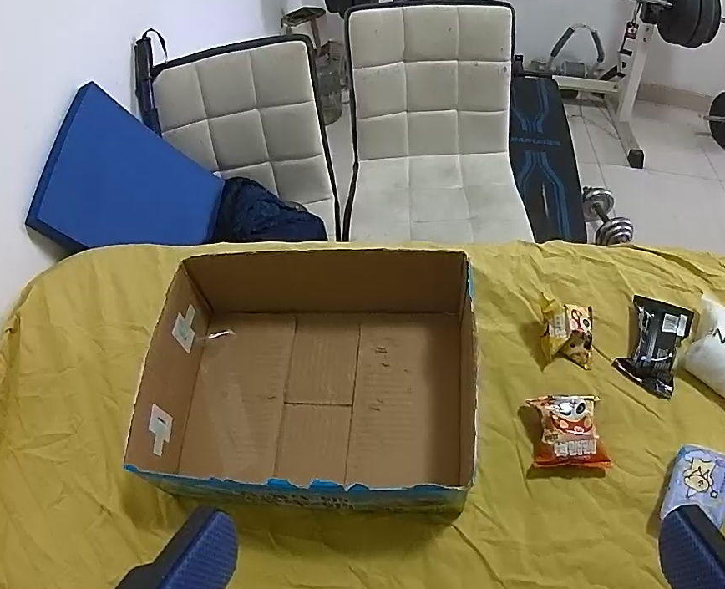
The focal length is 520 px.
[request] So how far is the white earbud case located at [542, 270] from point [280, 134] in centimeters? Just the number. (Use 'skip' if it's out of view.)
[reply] skip
[request] What's the camera's distance to the open cardboard box located at [311, 376] in centimeters? Just the number. (Use 'skip' if it's out of view.)
[reply] 58.7
